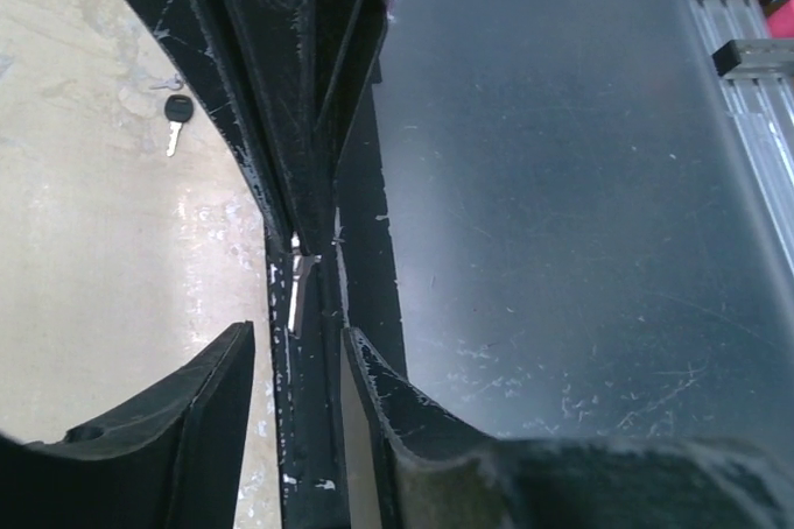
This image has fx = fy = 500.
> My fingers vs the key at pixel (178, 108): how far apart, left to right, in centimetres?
About 12.8 cm left.
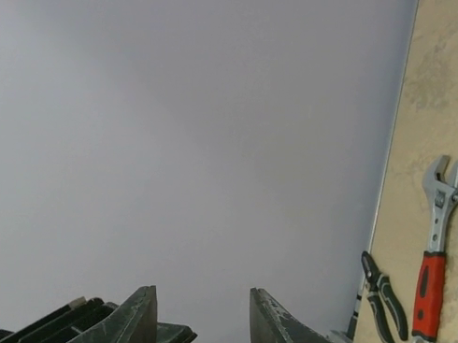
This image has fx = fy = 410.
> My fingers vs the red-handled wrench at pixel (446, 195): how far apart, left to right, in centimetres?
About 28.7 cm right.
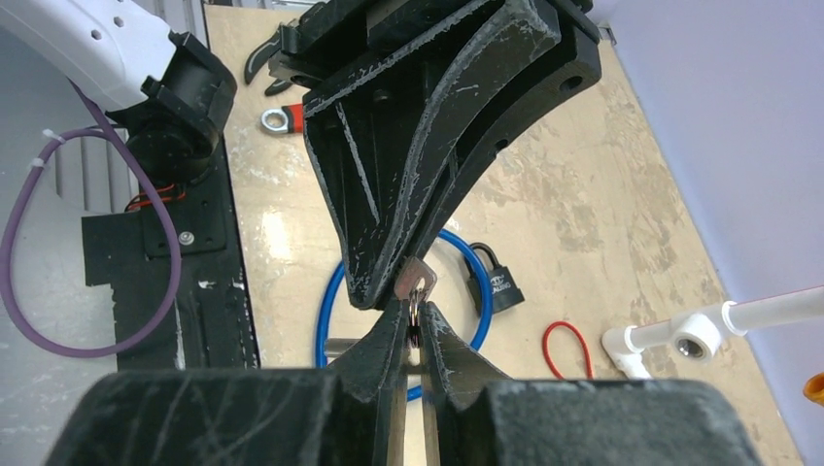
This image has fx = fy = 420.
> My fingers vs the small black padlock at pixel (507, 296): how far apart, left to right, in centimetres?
About 10.5 cm right.
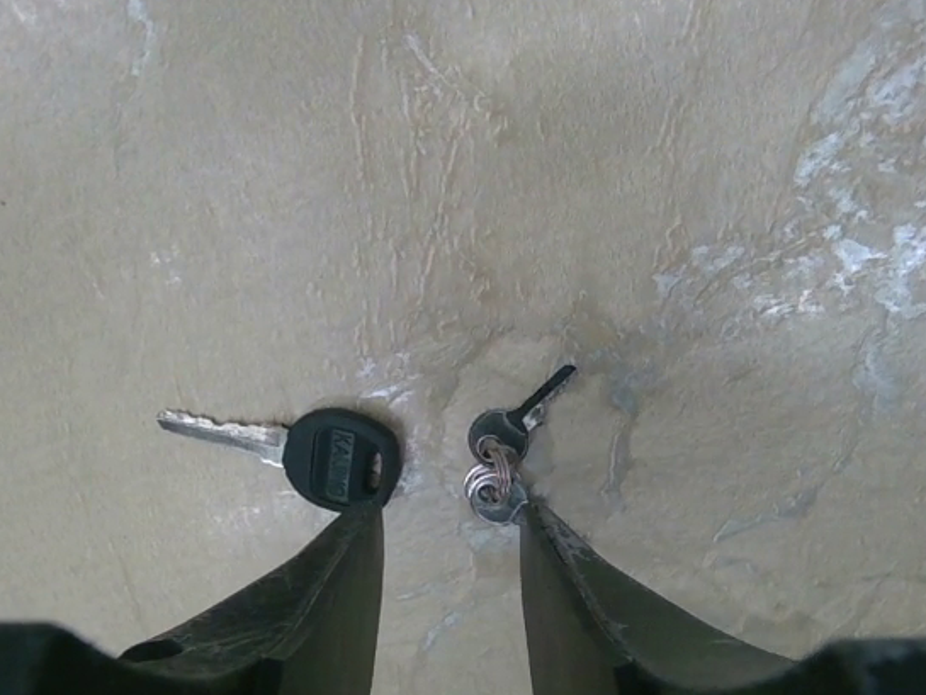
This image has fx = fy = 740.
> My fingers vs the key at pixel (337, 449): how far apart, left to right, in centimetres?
About 2.7 cm left.
